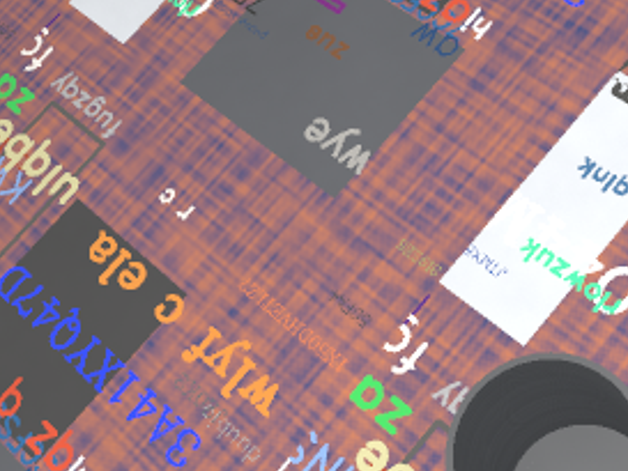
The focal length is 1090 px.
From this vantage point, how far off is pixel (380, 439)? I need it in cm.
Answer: 55.9
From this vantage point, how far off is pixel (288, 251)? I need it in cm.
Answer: 62.4
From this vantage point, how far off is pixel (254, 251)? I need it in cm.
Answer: 63.2
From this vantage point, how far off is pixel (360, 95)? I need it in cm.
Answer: 65.0
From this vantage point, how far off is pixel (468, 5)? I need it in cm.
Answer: 64.8
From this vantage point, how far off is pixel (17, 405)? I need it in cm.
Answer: 64.7
